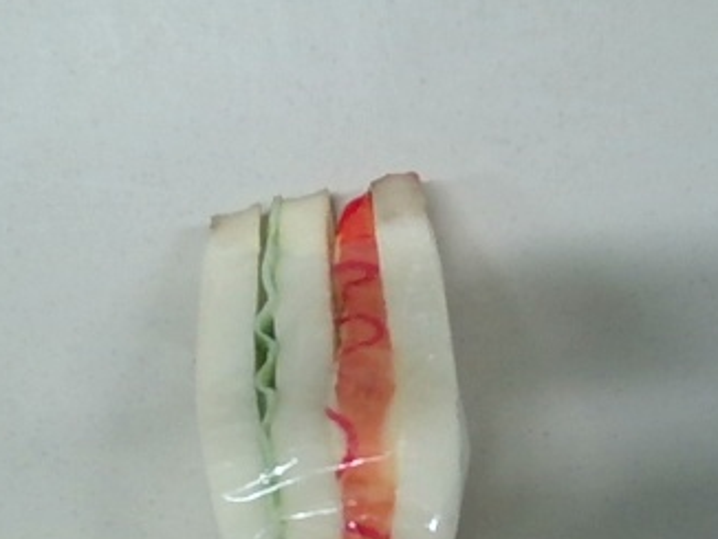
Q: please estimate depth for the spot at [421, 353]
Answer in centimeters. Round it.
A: 15
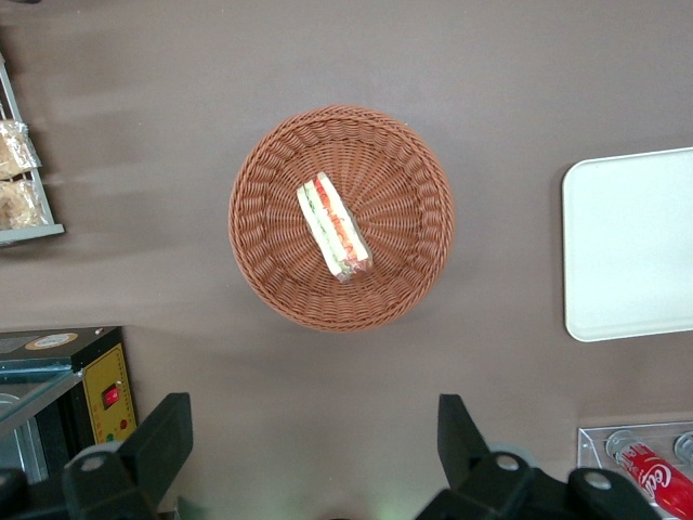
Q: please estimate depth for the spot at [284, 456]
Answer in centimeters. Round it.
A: 68
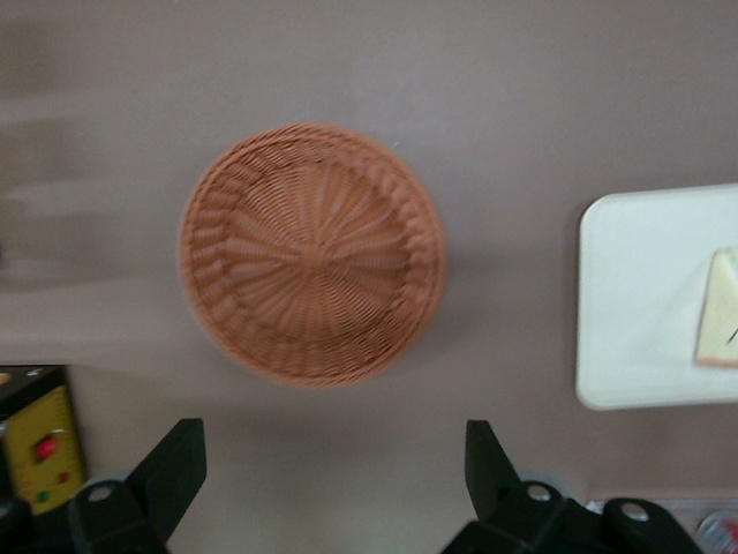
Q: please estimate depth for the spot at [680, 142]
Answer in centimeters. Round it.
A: 50
